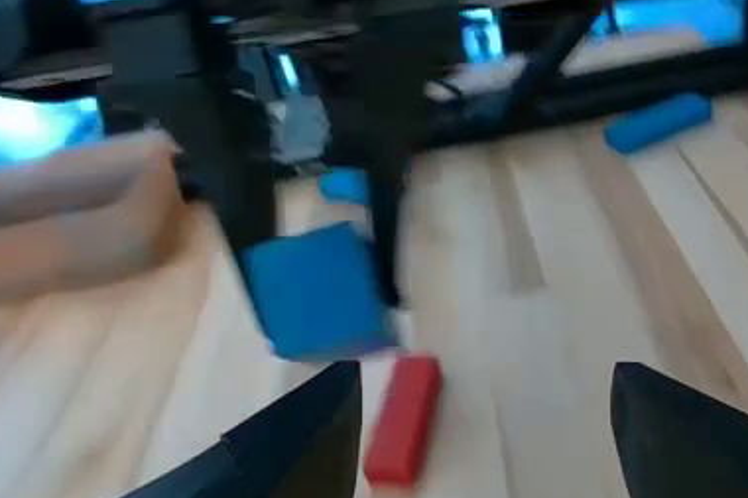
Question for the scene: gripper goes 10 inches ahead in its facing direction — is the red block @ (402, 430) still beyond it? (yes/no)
No

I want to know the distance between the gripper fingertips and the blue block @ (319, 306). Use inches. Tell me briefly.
roughly 2.4 inches

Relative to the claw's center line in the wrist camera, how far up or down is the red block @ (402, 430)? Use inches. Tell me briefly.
Estimate: 4.9 inches down.

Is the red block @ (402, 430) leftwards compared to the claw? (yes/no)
Yes

